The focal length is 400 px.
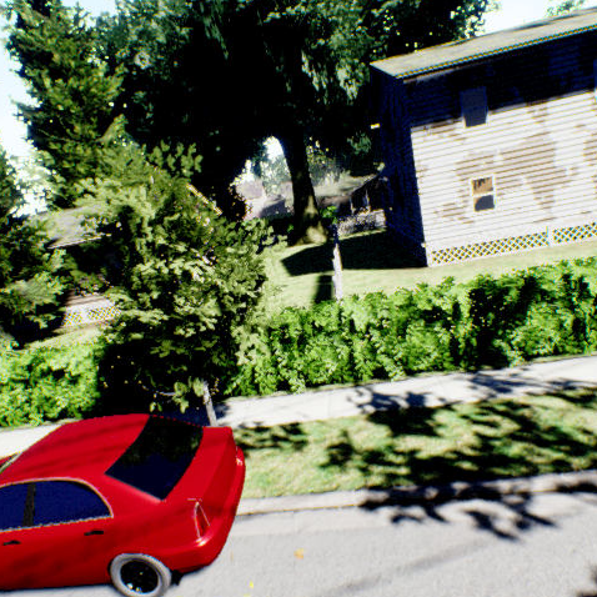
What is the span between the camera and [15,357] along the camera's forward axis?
1032 cm

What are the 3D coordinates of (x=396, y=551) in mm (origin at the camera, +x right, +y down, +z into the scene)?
(1141, 2959, 4833)

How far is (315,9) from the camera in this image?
24562 millimetres

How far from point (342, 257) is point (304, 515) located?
845 inches

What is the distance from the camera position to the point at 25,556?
4.73 m

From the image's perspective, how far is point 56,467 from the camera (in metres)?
4.89

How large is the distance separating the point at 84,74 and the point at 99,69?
3.49ft

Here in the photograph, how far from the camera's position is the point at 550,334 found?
26.4ft

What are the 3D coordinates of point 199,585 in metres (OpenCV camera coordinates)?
(-1.20, 3.42, 4.85)

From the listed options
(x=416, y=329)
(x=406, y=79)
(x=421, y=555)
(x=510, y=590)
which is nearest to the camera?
(x=510, y=590)

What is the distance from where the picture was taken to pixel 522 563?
4430 millimetres

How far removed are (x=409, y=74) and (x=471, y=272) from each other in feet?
26.6

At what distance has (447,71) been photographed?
16.2 meters

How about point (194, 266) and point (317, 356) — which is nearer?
point (194, 266)

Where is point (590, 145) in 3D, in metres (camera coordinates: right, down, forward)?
(11.81, -6.23, 16.50)

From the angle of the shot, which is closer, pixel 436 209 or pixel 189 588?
pixel 189 588

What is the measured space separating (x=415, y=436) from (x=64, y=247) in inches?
814

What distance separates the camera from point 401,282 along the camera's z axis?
1688cm

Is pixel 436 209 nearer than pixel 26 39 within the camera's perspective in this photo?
Yes

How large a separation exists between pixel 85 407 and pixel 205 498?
20.3 feet

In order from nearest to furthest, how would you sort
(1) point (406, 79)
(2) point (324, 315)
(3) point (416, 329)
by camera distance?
(3) point (416, 329)
(2) point (324, 315)
(1) point (406, 79)

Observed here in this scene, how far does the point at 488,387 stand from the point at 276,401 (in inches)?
165

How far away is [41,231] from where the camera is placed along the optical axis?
733 inches
